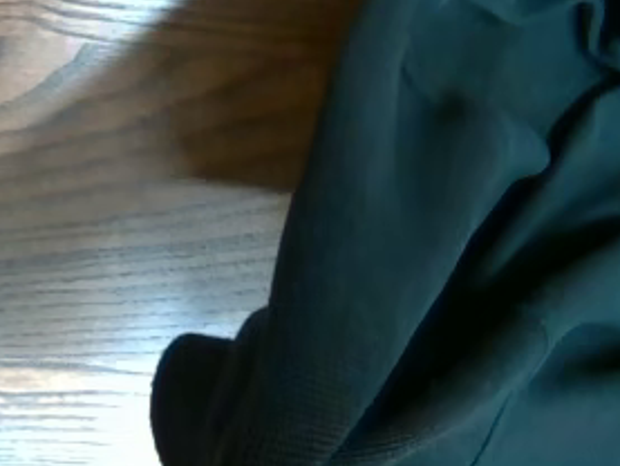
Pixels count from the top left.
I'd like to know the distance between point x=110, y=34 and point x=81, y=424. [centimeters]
15.1

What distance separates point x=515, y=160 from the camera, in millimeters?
273

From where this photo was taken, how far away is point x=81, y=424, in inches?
11.0

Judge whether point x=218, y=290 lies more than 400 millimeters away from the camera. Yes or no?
No.

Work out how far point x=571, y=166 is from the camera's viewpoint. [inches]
11.2

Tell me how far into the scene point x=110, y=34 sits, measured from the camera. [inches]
9.6

